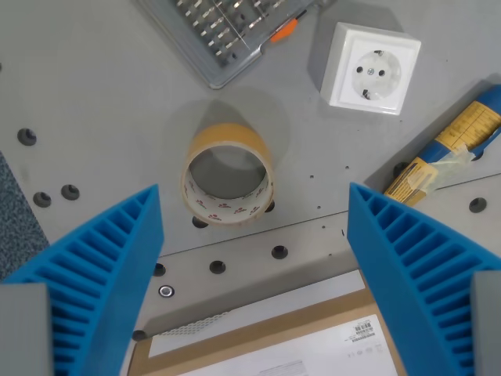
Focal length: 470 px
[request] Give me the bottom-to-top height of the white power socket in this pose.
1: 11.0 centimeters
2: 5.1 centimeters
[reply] 2
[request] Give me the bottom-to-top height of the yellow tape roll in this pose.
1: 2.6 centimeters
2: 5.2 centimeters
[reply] 2
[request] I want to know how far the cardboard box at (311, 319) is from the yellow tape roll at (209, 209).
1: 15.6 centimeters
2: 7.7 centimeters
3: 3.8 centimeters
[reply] 1
